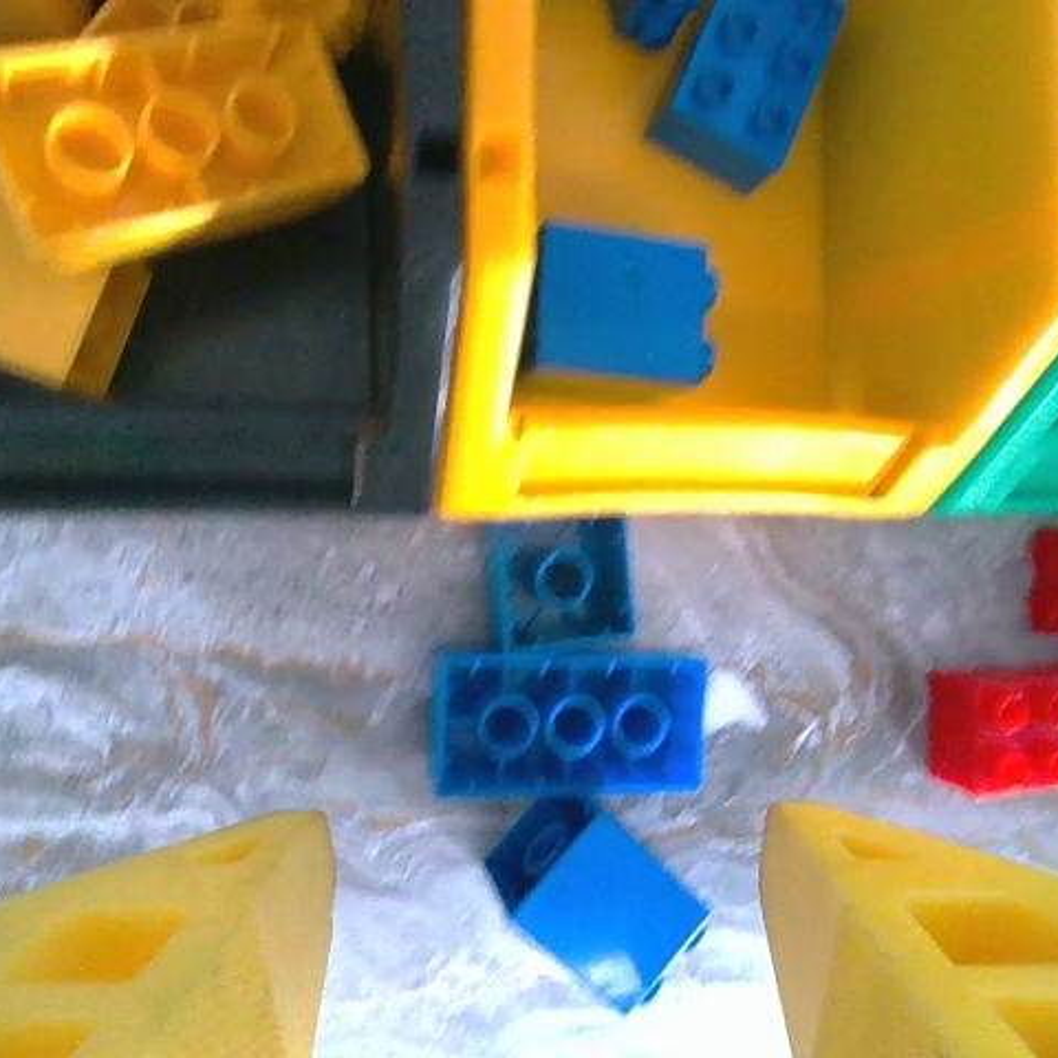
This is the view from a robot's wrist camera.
<question>Longest visible extent of the long blue lego at (527,726)? Use a full sentence.</question>
<answer>Judging from the image, the long blue lego at (527,726) is about 65 millimeters long.</answer>
<question>Give me the width of the long blue lego at (527,726), please. Use a full sentence.</question>
<answer>The long blue lego at (527,726) is roughly 33 millimeters across.</answer>
<question>How far from the camera would you say the blue brick at (737,98) is? Use a full sentence.</question>
<answer>From the viewpoint of this photo, the blue brick at (737,98) is 208 millimeters away.</answer>
